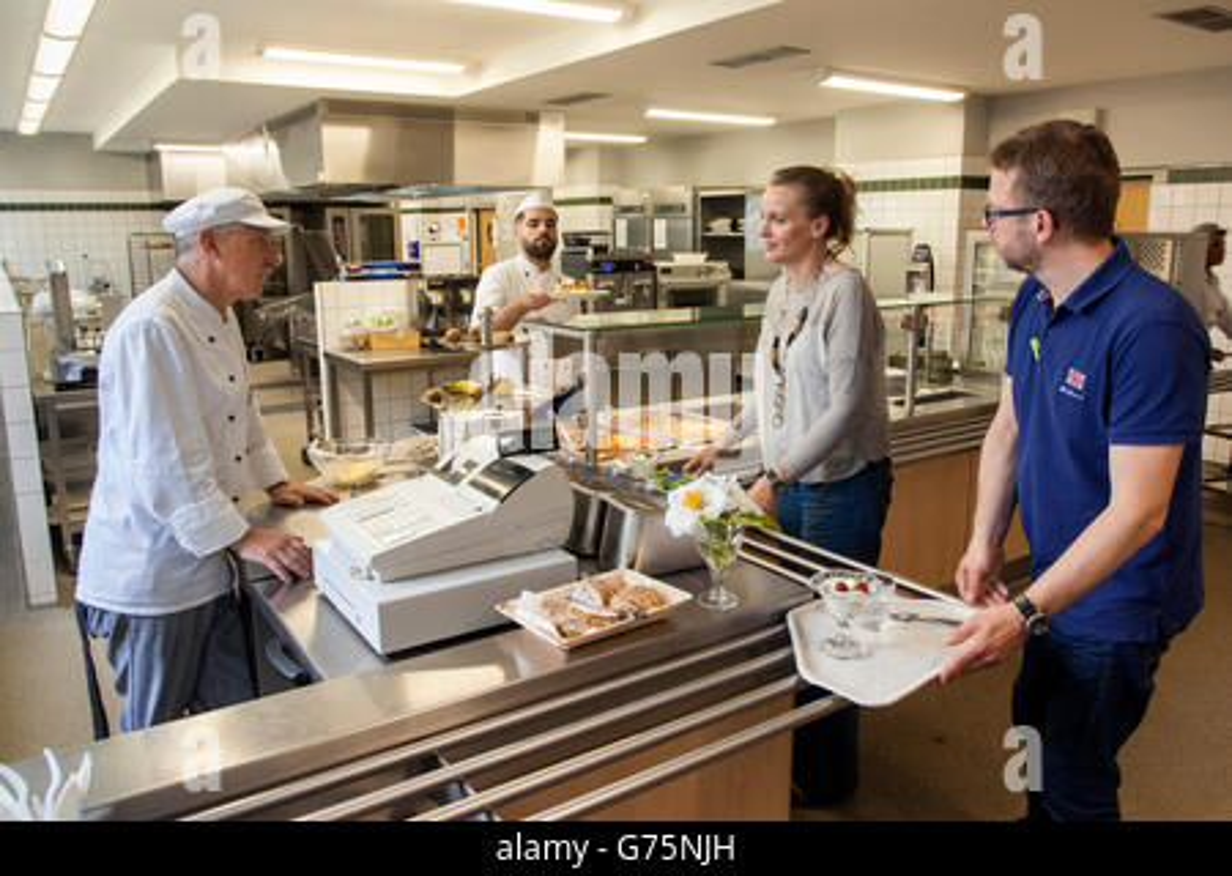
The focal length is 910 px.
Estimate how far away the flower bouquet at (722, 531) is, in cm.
153.4
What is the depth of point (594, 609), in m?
1.47
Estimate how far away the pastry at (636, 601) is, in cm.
150.5
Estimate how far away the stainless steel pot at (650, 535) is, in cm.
171.2
